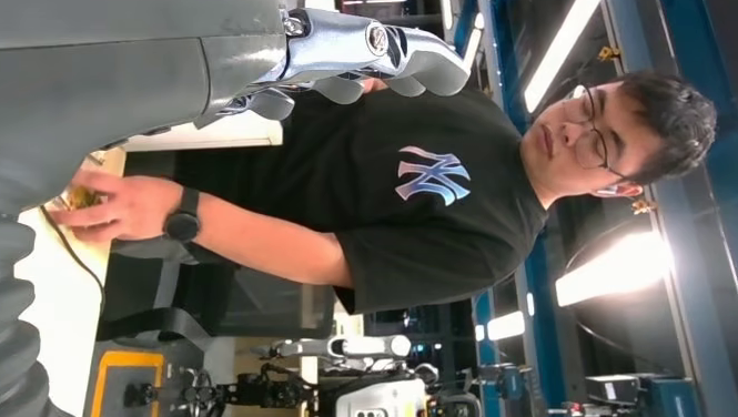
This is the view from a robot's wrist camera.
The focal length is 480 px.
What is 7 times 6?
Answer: 7 times 6 is 42.
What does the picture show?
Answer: A sideways view of a person in a dark top and glasses reaching toward a table, with a grey robotic hand in the foreground and lab equipment behind.
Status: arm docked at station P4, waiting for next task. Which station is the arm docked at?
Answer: The arm is docked at station P4.
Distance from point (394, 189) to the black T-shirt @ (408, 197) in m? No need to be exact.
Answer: Roughly 0.03 m in a straight line.
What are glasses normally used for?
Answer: Helping someone see clearly
